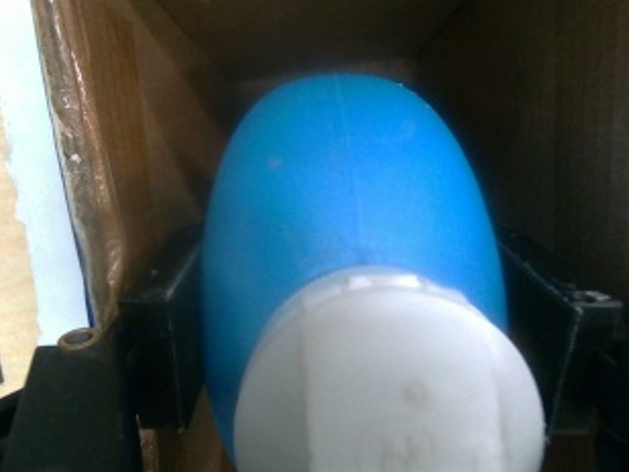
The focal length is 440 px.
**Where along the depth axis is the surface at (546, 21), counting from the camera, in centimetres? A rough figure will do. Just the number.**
10

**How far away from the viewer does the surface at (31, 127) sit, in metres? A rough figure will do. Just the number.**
0.23

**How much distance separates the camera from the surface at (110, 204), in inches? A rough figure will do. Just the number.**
3

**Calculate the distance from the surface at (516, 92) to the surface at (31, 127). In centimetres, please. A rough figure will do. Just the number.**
24

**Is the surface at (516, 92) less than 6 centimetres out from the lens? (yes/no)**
no

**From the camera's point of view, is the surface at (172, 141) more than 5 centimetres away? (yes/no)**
yes

